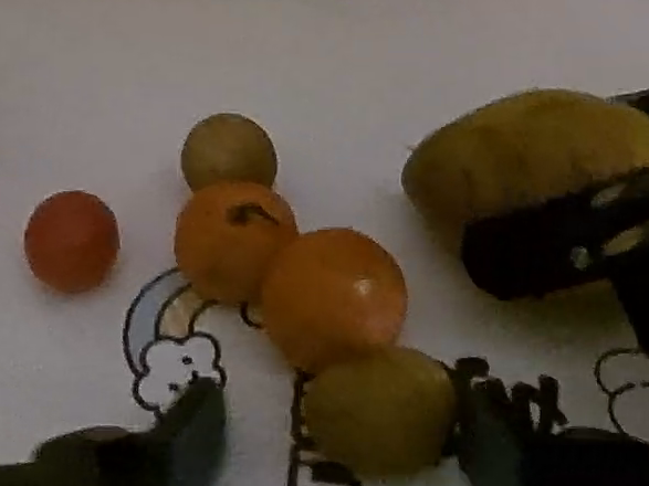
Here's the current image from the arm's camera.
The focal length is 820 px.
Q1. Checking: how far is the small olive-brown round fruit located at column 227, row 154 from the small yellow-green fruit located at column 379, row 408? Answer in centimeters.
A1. Approx. 8.2 cm.

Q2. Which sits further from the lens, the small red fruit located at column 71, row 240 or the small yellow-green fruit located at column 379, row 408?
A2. The small red fruit.

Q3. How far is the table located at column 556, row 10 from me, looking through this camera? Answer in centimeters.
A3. Approx. 34.2 cm.

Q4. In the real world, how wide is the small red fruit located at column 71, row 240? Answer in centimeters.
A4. Approx. 2.4 cm.

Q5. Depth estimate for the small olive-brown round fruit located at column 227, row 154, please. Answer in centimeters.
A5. Approx. 20.5 cm.

